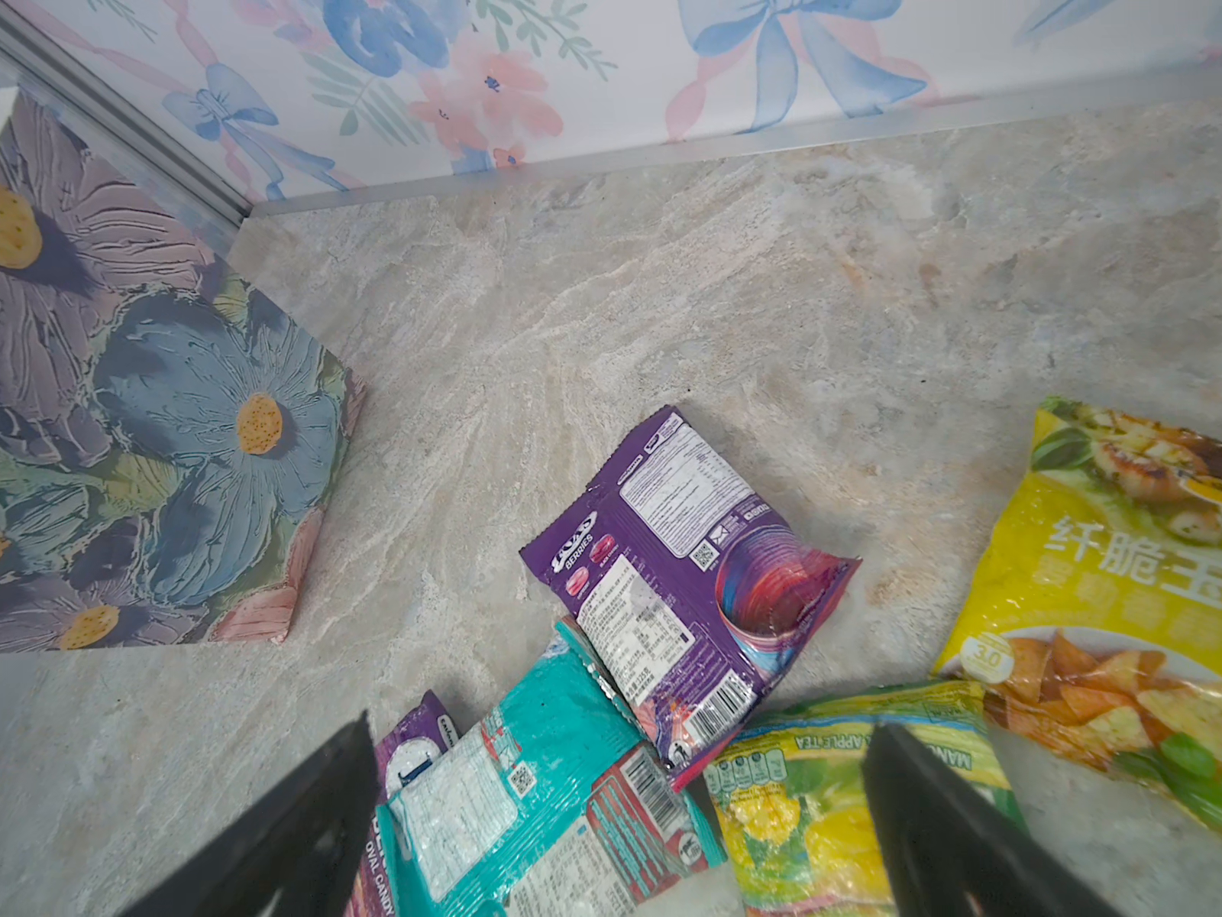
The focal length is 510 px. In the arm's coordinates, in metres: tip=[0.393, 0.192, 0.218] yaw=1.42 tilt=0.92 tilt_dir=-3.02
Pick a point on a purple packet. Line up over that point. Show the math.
Purple packet: at (695, 590)
Spot straight below the gripper: (742, 716)
Offset right in the image ≈ -0.017 m
Offset up in the image ≈ 0.055 m
Image right, in the arm's axes = (cos(yaw), sin(yaw)) = (cos(1.42), sin(1.42)) = (0.150, 0.989)
Image up, in the arm's axes = (-sin(yaw), cos(yaw)) = (-0.989, 0.150)
Move = offset right * image right + offset up * image up = -0.017 * (0.150, 0.989) + 0.055 * (-0.989, 0.150) = (-0.057, -0.009) m
Target = tip + move = (0.393, 0.192) + (-0.057, -0.009) = (0.336, 0.183) m
Length of the move = sqrt((-0.057)^2 + (-0.009)^2) = 0.058 m
Lined up before moving (within 0.02 m)? 0.058 >= 0.02, so no
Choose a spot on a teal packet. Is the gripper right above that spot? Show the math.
Teal packet: at (542, 823)
Spot straight below the gripper: (742, 716)
Offset right in the image ≈ -0.101 m
Offset up in the image ≈ -0.044 m
Image right, in the arm's axes = (cos(yaw), sin(yaw)) = (cos(1.42), sin(1.42)) = (0.150, 0.989)
Image up, in the arm's axes = (-sin(yaw), cos(yaw)) = (-0.989, 0.150)
Move = offset right * image right + offset up * image up = -0.101 * (0.150, 0.989) + (-0.044) * (-0.989, 0.150) = (0.028, -0.106) m
Target = tip + move = (0.393, 0.192) + (0.028, -0.106) = (0.421, 0.086) m
Length of the move = sqrt(0.028^2 + (-0.106)^2) = 0.110 m
Lined up (within 0.02 m)? 0.110 >= 0.02, so no
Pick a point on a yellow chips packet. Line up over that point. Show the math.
Yellow chips packet: at (1174, 635)
Spot straight below the gripper: (742, 716)
Offset right in the image ≈ 0.163 m
Offset up in the image ≈ 0.027 m
Image right, in the arm's axes = (cos(yaw), sin(yaw)) = (cos(1.42), sin(1.42)) = (0.150, 0.989)
Image up, in the arm's axes = (-sin(yaw), cos(yaw)) = (-0.989, 0.150)
Move = offset right * image right + offset up * image up = 0.163 * (0.150, 0.989) + 0.027 * (-0.989, 0.150) = (-0.002, 0.165) m
Target = tip + move = (0.393, 0.192) + (-0.002, 0.165) = (0.391, 0.357) m
Length of the move = sqrt((-0.002)^2 + 0.165^2) = 0.165 m
Lined up before moving (within 0.02 m)? 0.165 >= 0.02, so no
